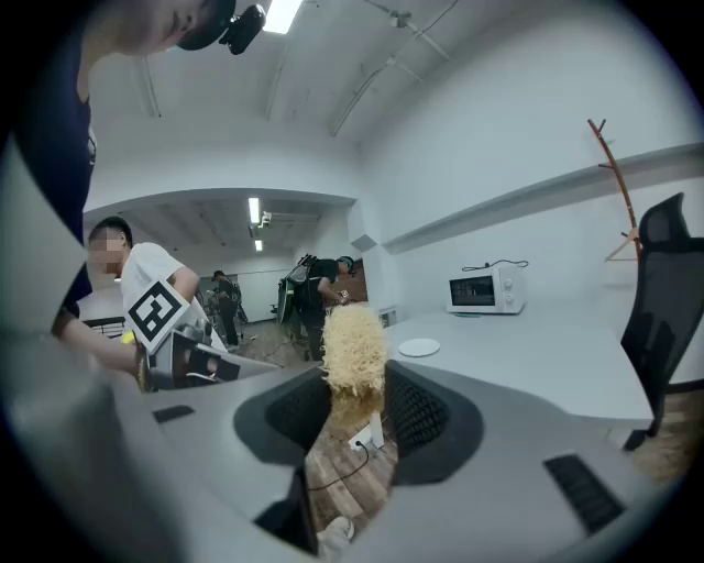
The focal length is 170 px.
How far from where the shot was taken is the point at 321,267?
167.0 centimetres

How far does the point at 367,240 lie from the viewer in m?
2.041

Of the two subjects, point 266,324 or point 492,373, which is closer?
point 492,373

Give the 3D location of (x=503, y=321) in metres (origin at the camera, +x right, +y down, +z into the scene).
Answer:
(0.683, 0.194, 0.612)

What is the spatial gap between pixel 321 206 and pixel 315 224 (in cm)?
62.3

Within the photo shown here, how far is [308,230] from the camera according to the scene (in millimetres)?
4804

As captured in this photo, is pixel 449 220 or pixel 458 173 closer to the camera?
pixel 458 173

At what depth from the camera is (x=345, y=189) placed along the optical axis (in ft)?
6.565

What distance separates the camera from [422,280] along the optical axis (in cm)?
170.3

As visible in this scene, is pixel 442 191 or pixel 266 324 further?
pixel 266 324

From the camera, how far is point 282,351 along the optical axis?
282.5cm

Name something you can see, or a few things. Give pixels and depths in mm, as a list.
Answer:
- plate [418, 348]: 561 mm
- scrubber [352, 350]: 104 mm

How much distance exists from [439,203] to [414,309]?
45.13 inches

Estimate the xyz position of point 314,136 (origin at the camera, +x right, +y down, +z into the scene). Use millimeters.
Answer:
(-584, -1989, 1852)

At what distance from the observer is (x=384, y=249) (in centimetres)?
205.9

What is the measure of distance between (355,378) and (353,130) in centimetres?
285.7

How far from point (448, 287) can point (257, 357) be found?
10.136 ft

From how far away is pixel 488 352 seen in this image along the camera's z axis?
411 millimetres
